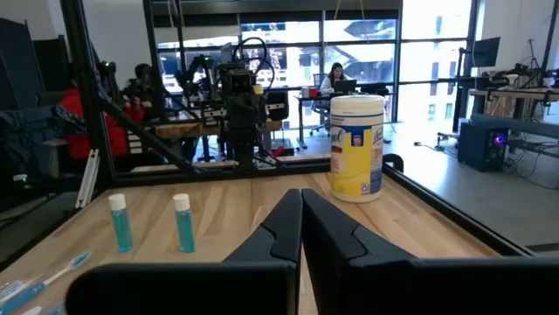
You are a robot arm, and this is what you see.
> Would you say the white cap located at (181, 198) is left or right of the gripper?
left
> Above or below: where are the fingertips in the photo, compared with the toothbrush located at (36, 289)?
above
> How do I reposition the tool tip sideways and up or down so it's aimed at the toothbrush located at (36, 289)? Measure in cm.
left 32.7 centimetres, down 23.9 centimetres
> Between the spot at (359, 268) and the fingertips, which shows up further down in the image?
the spot at (359, 268)
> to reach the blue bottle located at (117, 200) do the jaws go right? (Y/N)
N
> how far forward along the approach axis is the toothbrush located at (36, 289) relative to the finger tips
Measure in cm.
roughly 18.7 centimetres
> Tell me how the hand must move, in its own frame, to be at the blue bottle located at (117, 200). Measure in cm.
left 26.0 centimetres, down 16.6 centimetres, forward 28.9 centimetres
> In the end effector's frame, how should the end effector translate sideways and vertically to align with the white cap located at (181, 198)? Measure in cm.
left 15.7 centimetres, down 15.6 centimetres
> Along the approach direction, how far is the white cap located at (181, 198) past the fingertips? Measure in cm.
roughly 28.2 centimetres
